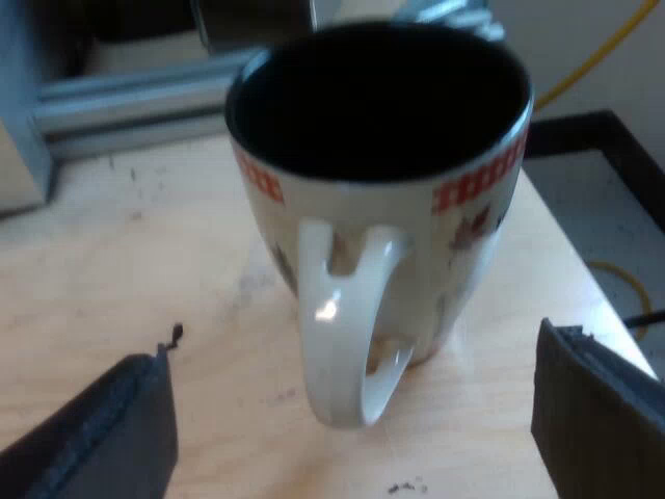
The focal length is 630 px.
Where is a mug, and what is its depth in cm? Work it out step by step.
Location: (379, 132)
Endpoints: (354, 24), (446, 333)
Apparent size = √((446 - 354)² + (333 - 24)²) = 322 px
Physical size ≈ 10.5 cm
Depth = focal length · physical size / apparent size = 630 · 10.5 / 322 = 20.5 cm
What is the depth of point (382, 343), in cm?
19.4
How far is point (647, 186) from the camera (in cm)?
127.2
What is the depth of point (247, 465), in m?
0.209
